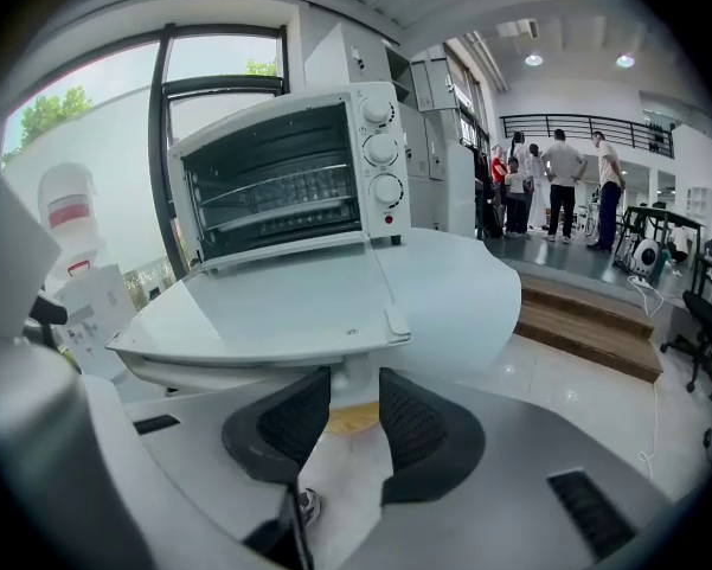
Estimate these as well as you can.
Report the depth value at the spot at (x=470, y=130).
[a] 1527 millimeters
[b] 2774 millimeters

[b] 2774 millimeters

Is the spot at (x=205, y=173) nearer the camera than the spot at (x=434, y=179) is?
[a] No
[b] Yes

[b] Yes

How far does the camera sit from the spot at (x=322, y=184)?
[a] 938 millimeters
[b] 458 millimeters

[b] 458 millimeters

Say whether the spot at (x=230, y=152) is located less than 200 millimeters from the camera that shot this.
[a] Yes
[b] No

[b] No

Has the spot at (x=357, y=440) got more than 300 millimeters of space between it and the camera?
[a] Yes
[b] No

[a] Yes

Please tell me the depth of the spot at (x=274, y=171) as seen from the camera.
[a] 785 millimeters
[b] 104 millimeters
[c] 400 millimeters
[d] 204 millimeters

[c] 400 millimeters

